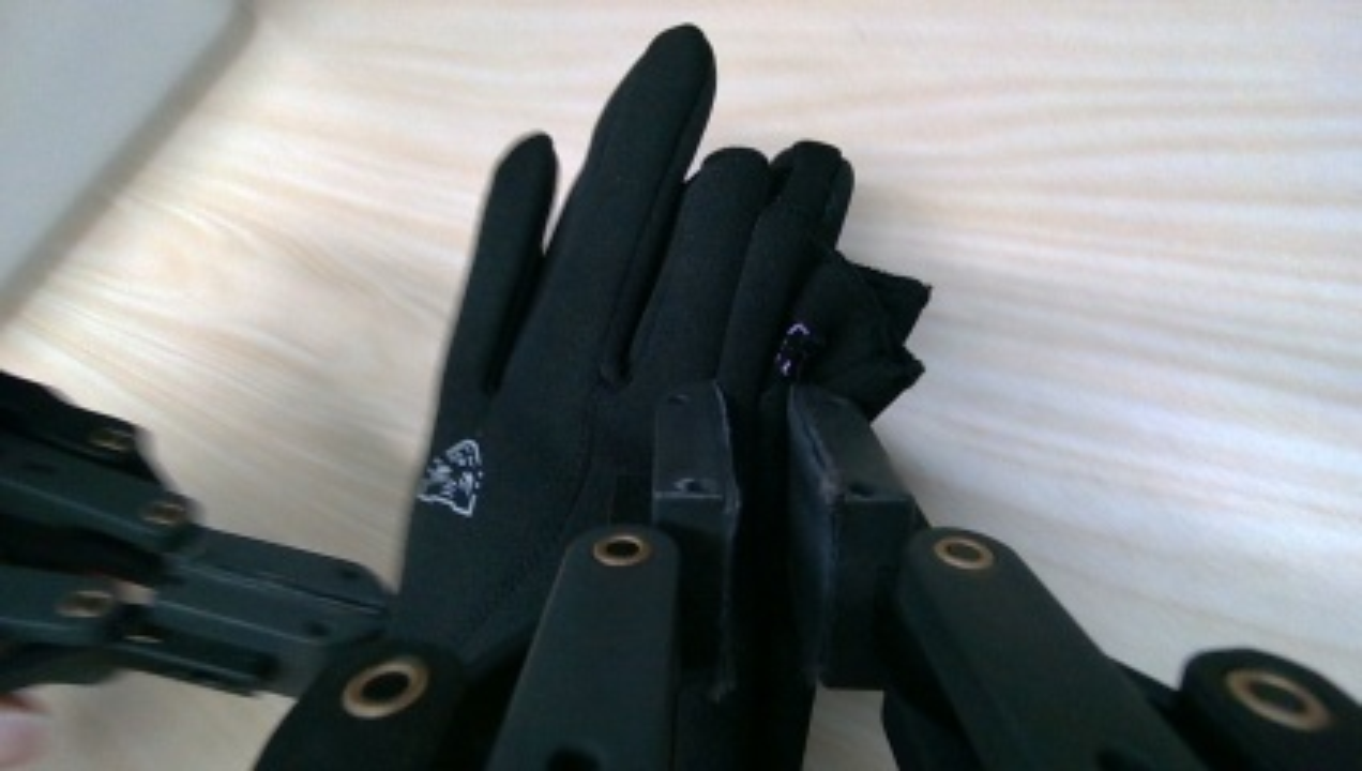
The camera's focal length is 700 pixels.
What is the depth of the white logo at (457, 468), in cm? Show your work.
Real span ≈ 1.2 cm
Edges: (445, 502), (467, 441)
Apparent span = √((467 − 445)² + (502 − 441)²) = 65 px
Depth = focal length × real span ÷ apparent span = 700 × 1.2 ÷ 65 = 12.9 cm
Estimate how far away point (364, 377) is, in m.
0.231
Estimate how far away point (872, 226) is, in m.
0.186
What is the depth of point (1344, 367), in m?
0.134
